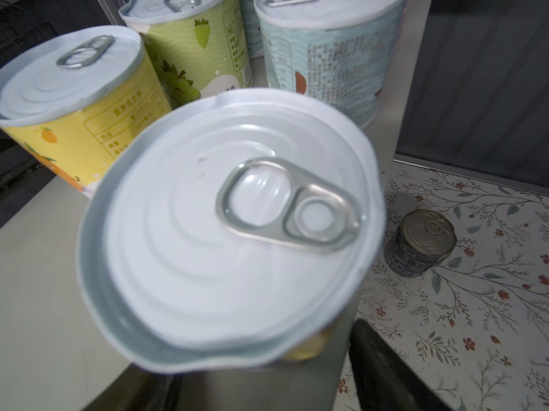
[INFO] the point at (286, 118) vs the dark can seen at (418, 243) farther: the dark can seen at (418, 243)
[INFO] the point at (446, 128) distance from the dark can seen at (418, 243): 30cm
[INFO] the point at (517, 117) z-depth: 43cm
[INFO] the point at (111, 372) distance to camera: 9cm
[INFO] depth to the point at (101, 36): 12cm
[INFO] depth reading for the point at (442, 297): 41cm
